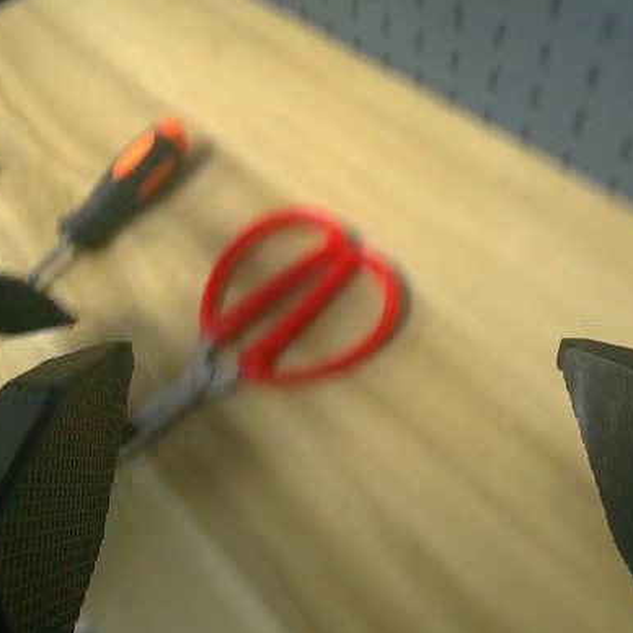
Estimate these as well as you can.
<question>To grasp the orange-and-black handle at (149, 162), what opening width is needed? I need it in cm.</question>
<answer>2.7 cm</answer>
